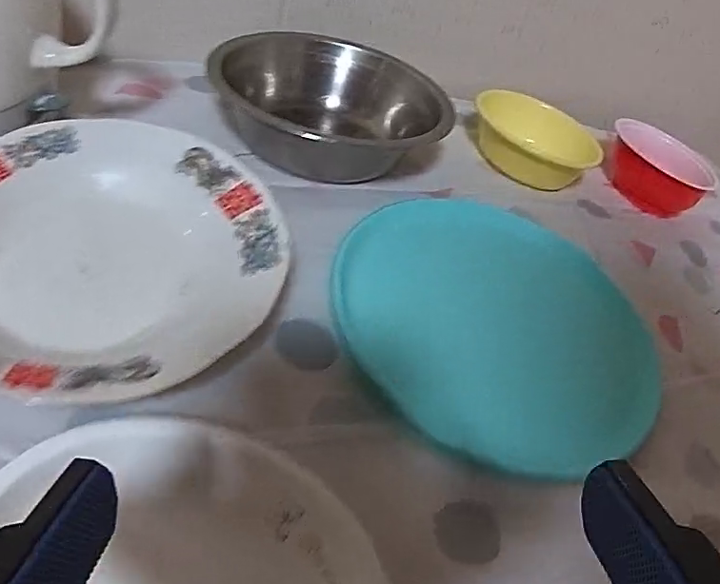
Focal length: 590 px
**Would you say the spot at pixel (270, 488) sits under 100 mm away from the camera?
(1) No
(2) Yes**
1

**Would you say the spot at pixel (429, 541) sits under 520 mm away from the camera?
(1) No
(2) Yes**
2

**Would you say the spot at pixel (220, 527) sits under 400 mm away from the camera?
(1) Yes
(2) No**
1

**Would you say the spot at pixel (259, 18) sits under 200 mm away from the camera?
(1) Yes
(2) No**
2

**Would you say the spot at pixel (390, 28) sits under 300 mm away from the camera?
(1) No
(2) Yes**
1

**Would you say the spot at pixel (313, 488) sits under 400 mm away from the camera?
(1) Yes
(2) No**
1

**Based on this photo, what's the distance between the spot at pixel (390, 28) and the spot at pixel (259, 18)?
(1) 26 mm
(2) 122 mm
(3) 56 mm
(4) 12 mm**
2

